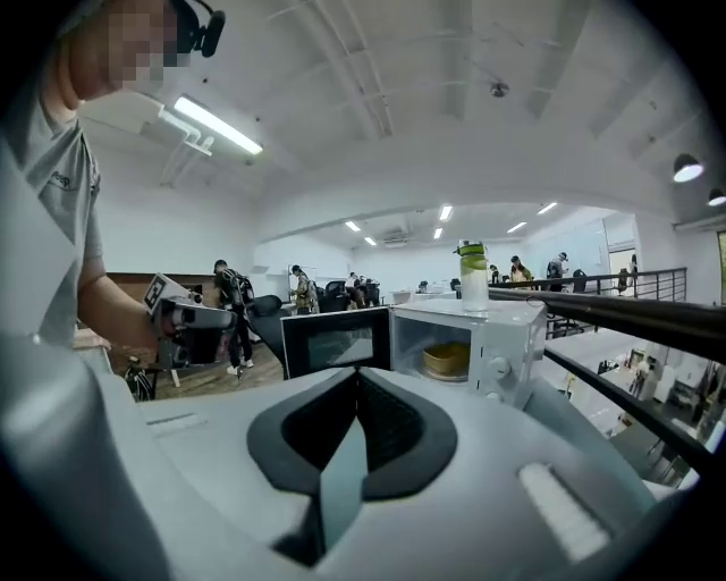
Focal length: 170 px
Is the separation between the container at (446, 362) and the camera under 99 cm? Write 1 for yes and 0 for no.
Answer: 1
Is the separation between pixel (407, 179) and the camera under 500 cm? Write 1 for yes and 0 for no.
Answer: 1
Is the separation between pixel (336, 289) and the camera under 340 cm? Write 1 for yes and 0 for no.
Answer: 1
Is the separation between pixel (306, 224) and the camera under 120 cm? Write 1 for yes and 0 for no.
Answer: 0
Is the separation between pixel (404, 364) and the camera under 100 cm? Write 1 for yes and 0 for no.
Answer: 1
Is the separation between pixel (262, 339) and the camera under 66 cm? Write 1 for yes and 0 for no.
Answer: 0
Compared to pixel (513, 334), how much farther from the lens is pixel (478, 149) in cm? Digits only.
Answer: 167
